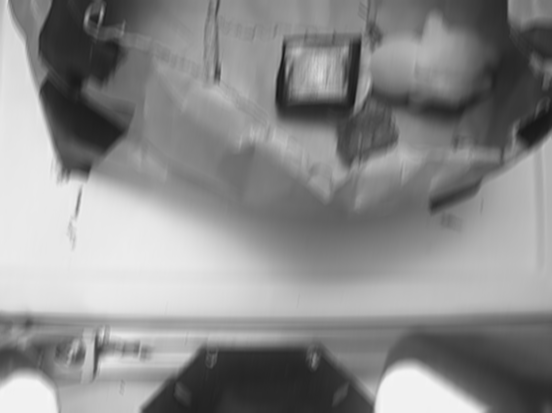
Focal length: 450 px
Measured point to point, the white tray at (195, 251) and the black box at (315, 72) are 5.3 inches apart.
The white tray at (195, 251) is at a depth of 11.3 inches.
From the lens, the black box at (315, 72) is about 10.9 inches away.
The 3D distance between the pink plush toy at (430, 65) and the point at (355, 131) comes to 2.2 inches.
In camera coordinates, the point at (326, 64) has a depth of 10.9 inches.
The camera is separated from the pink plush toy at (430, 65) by 10.7 inches.
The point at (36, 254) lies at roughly 11.0 inches from the camera.
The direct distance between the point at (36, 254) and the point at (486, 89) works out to 12.0 inches.
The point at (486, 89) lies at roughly 11.2 inches from the camera.
